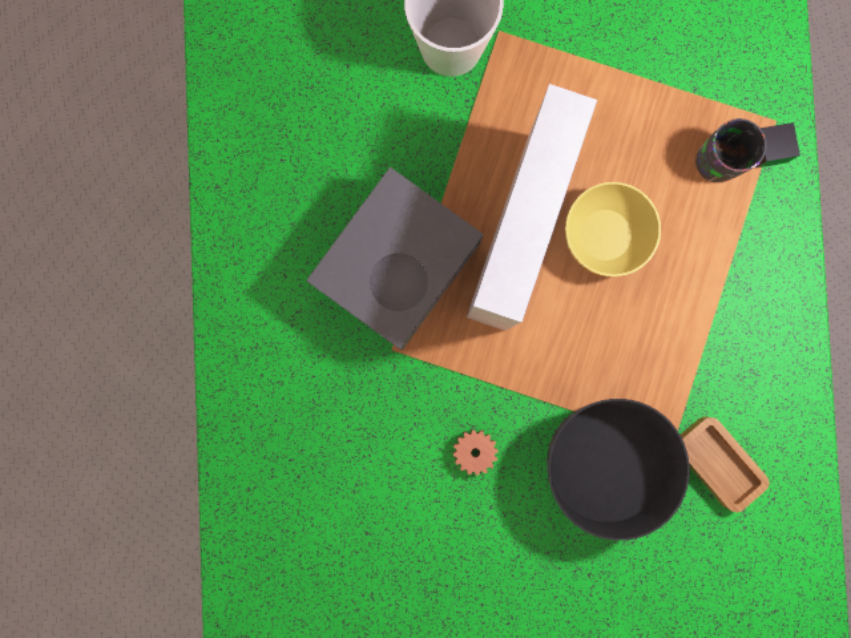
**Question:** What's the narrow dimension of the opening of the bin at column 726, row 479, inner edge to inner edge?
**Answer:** 0.033 metres

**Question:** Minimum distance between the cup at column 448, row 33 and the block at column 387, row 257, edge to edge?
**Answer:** 0.106 metres

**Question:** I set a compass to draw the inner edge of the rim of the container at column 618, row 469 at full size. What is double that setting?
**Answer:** 0.121 metres

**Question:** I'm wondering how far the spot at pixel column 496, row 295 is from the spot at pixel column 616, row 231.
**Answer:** 0.218 metres

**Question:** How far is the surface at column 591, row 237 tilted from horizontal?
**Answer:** 0°

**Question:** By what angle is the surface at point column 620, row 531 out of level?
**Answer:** 84°

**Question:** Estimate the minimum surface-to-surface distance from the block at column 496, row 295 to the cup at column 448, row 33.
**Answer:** 0.072 metres

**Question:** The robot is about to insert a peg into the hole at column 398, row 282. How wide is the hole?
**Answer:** 0.052 metres

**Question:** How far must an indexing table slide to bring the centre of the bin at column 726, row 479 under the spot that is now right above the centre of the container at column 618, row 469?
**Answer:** 0.107 metres

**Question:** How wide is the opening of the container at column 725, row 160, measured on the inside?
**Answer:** 0.045 metres

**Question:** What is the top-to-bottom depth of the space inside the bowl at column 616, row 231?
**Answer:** 0.039 metres

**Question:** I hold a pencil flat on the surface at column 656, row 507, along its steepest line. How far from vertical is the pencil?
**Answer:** 7°

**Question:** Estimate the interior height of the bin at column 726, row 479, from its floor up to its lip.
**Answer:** 0.013 metres

